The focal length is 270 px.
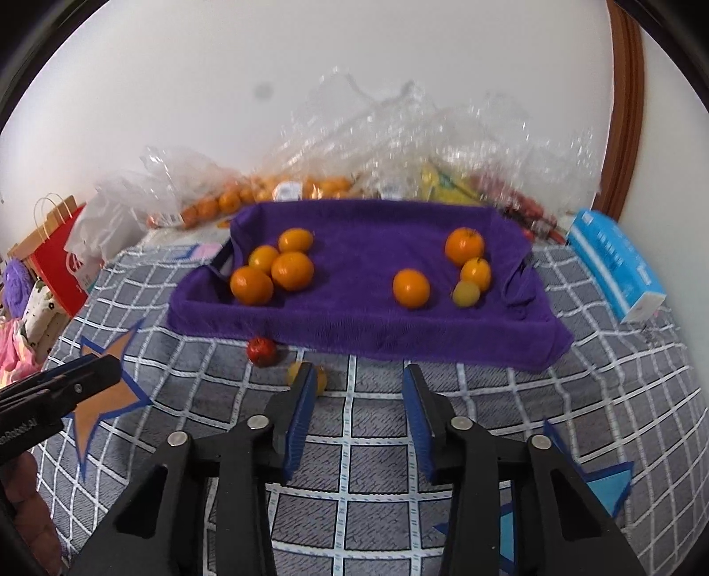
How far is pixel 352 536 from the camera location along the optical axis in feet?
0.367

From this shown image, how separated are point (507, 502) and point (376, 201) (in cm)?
34.2

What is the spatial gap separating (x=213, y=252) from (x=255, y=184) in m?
0.161

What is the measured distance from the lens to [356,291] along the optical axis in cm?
26.0

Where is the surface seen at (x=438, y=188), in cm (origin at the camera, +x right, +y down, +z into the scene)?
(11.1, -16.0, 35.2)

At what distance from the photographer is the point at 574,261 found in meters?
0.271

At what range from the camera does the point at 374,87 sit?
35.1cm

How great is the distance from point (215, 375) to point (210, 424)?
0.146 ft

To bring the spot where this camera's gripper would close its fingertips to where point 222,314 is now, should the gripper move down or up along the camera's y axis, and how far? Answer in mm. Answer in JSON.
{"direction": "up", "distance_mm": 26}

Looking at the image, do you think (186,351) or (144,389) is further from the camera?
(186,351)

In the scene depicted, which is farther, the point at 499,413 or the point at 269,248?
the point at 269,248

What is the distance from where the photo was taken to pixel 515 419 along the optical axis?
16.0cm

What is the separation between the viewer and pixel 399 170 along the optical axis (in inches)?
14.22

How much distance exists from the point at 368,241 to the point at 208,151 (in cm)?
40.8

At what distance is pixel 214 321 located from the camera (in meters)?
0.213

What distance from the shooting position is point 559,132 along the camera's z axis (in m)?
0.343

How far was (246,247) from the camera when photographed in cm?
29.6

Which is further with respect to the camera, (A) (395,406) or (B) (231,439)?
(A) (395,406)

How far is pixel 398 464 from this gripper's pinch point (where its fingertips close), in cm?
7.3

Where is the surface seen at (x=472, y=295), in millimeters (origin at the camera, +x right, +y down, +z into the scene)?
(98, -6, 223)

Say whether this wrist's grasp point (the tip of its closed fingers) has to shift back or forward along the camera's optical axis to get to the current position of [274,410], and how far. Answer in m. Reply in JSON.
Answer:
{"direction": "back", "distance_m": 0.046}

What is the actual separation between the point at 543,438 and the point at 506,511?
0.108 meters

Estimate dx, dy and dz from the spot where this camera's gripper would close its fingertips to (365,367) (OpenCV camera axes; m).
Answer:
(0.003, 0.014, 0.075)

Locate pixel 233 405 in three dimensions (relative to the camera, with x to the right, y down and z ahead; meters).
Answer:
(-0.095, 0.078, 0.180)

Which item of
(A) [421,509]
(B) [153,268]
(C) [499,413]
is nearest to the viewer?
(A) [421,509]

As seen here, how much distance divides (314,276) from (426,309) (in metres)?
0.118

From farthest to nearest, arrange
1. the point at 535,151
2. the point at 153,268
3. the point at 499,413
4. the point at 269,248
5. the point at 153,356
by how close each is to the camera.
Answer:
the point at 535,151, the point at 153,268, the point at 269,248, the point at 153,356, the point at 499,413
